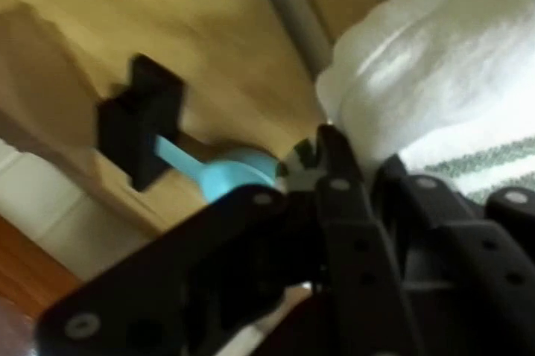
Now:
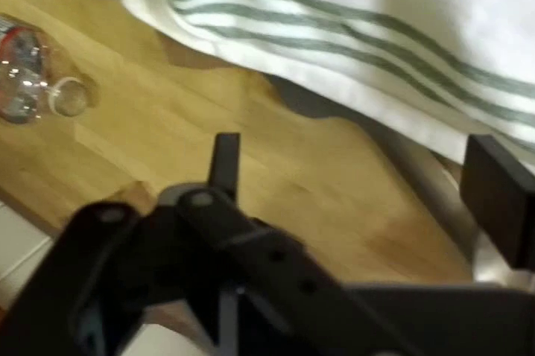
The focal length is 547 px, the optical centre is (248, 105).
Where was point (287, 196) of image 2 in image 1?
[174, 35]
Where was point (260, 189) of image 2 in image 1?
[149, 24]
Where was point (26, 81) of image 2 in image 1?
out of view
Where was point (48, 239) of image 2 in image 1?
out of view
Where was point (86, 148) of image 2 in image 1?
out of view
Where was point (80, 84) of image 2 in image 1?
out of view
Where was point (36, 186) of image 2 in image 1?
out of view
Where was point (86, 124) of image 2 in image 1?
out of view
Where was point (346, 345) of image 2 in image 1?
on the gripper
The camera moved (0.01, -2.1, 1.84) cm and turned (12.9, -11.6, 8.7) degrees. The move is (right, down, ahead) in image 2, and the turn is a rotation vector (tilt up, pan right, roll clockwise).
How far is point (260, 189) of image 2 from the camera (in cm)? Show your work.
Same point in image 1: (149, 24)
Lens distortion: small
Corrected for the turn = (149, 24) rotated by (-12.9, 11.6, -8.7) degrees = (260, 155)
Disparity in y = 155 − 189 = -34 px
Pixels from centre = 155 − 105 = 50 px
Depth = (focal length × move down − pixels from centre × move ahead) / disparity = (547 × (-2.1) − 50 × 1.84) / (-34) = (-1148.7 − 92) / (-34) = -1240.7 / (-34) = 36.5 cm
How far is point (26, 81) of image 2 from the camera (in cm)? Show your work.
Same point in image 1: out of view, so can't triangulate
Depth ≈ 40.5 cm
